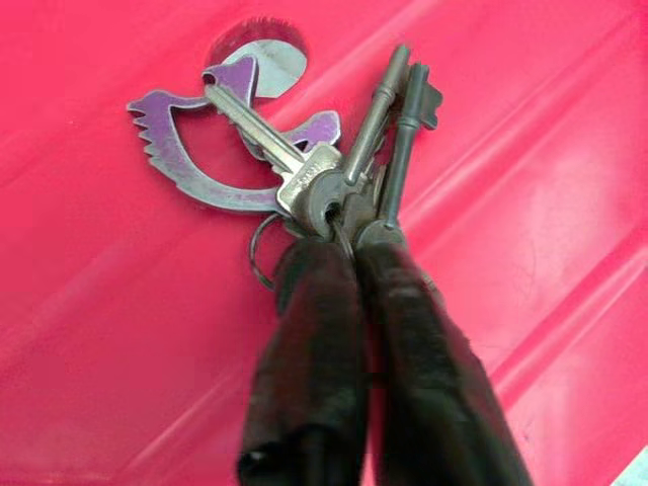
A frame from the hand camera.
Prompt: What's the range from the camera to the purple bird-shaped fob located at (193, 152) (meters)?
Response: 0.119

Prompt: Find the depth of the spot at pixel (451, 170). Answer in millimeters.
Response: 123

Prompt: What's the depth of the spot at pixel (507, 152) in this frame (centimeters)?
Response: 12.5

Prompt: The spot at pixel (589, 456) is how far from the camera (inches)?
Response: 4.3

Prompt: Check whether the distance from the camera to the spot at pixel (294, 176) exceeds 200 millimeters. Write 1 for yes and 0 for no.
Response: 0

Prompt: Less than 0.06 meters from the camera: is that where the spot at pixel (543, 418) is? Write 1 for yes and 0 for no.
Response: 0

